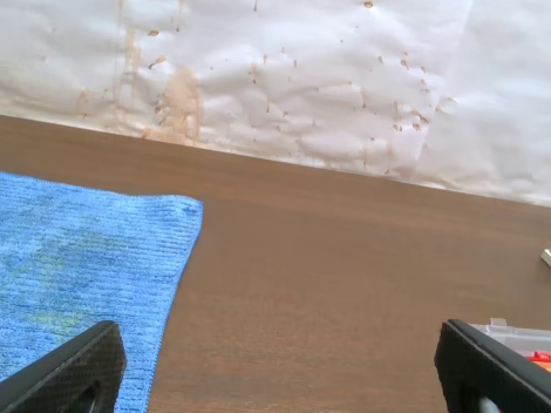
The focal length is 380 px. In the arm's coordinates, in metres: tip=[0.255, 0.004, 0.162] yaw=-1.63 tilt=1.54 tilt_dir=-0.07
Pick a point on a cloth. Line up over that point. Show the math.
Cloth: at (40, 256)
Going straight down, the gripper lands: below the picture
Offset right in the picture ≈ -0.184 m
Offset up in the picture ≈ 0.185 m
Picture right, in the arm's axes = (cos(yaw), sin(yaw)) = (cos(-1.63), sin(-1.63)) = (-0.059, -0.998)
Picture up, in the arm's axes = (-sin(yaw), cos(yaw)) = (0.998, -0.059)
Move = offset right × picture right + offset up × picture up = -0.184 × (-0.059, -0.998) + 0.185 × (0.998, -0.059) = (0.195, 0.173) m
New position = tip + move = (0.255, 0.004) + (0.195, 0.173) = (0.450, 0.177) m
Distance to move = √(0.195² + 0.173²) = 0.261 m
Lined up to begin with (within 0.02 m)? 0.261 ≥ 0.02, so no
